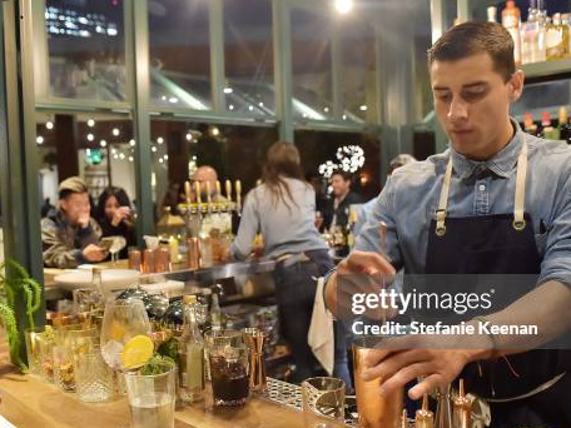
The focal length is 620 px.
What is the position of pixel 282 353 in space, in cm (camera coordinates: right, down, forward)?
(-2, 97, 429)

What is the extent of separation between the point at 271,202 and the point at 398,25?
413cm

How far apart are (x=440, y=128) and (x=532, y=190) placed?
1.60 m

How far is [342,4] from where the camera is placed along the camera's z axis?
491 cm

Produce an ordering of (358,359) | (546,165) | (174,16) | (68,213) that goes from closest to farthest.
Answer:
(358,359)
(546,165)
(68,213)
(174,16)

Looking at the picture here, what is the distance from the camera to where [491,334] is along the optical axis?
4.15 feet

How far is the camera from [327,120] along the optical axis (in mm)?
6592

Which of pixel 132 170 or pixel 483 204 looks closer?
pixel 483 204

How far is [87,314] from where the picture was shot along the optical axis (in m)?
1.76

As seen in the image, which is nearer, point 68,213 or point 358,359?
point 358,359

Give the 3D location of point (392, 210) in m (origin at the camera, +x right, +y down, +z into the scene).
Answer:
(0.32, -0.01, 1.86)

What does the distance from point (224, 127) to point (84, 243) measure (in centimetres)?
190

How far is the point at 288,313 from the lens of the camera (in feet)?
13.9

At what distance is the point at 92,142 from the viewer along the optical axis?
5503 millimetres

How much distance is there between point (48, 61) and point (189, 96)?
126cm

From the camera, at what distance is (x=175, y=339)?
152cm

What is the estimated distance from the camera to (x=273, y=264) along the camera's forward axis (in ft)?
14.3

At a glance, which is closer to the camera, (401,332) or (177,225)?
(401,332)

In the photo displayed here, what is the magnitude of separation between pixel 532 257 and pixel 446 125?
40 centimetres

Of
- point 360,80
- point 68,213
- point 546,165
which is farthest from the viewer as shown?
point 360,80

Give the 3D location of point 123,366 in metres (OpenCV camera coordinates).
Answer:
(-0.34, 0.32, 1.30)

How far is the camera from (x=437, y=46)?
5.23 feet

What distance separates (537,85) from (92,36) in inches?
127
